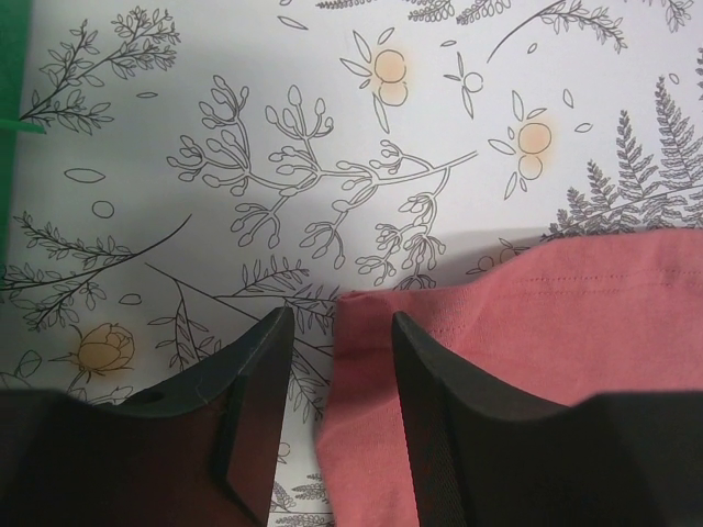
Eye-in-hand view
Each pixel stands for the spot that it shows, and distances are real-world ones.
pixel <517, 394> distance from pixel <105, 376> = 13 cm
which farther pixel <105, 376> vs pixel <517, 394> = pixel <105, 376>
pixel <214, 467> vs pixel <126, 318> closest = pixel <214, 467>
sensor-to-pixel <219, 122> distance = 13 cm
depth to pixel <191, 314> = 15 cm
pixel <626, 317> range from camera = 17 cm
